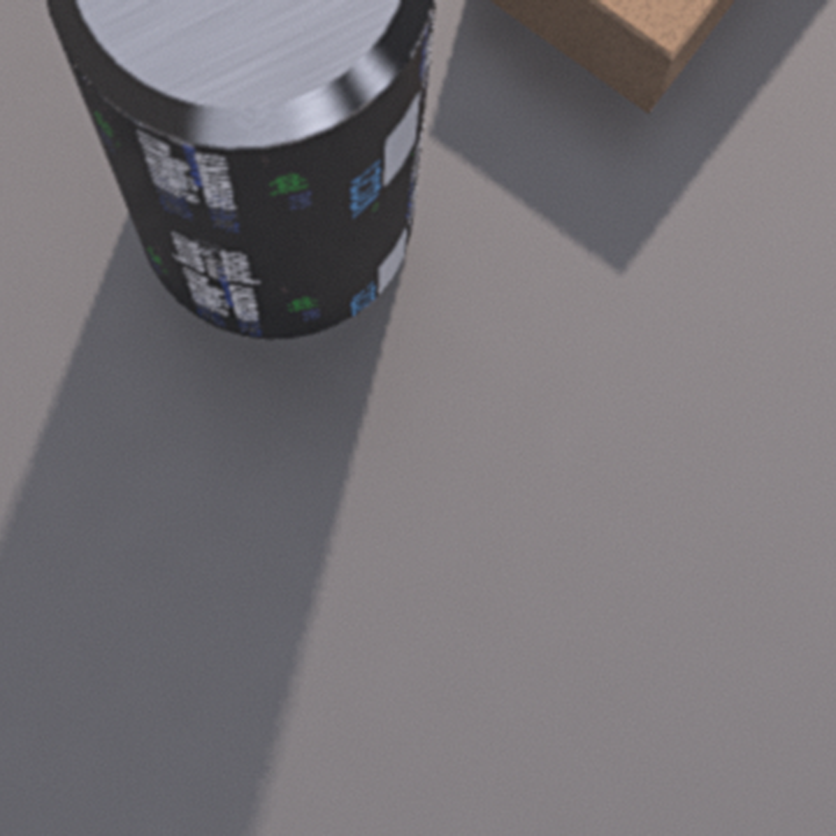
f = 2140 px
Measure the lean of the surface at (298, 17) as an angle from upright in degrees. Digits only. 90
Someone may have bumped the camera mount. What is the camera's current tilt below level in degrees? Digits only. 80
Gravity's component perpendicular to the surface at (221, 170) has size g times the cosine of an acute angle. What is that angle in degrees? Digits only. 90
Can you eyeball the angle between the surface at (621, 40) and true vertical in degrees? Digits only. 0
